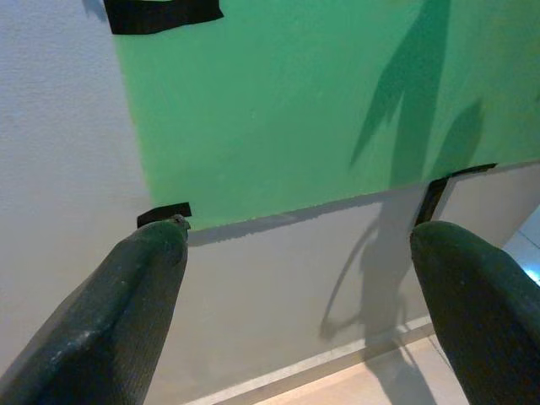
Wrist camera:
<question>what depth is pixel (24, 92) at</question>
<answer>around 20.3 centimetres</answer>
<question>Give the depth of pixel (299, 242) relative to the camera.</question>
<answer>around 40.8 centimetres</answer>
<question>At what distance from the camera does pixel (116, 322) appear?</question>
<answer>around 6.0 centimetres</answer>
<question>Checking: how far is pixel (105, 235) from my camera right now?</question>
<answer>around 29.0 centimetres</answer>
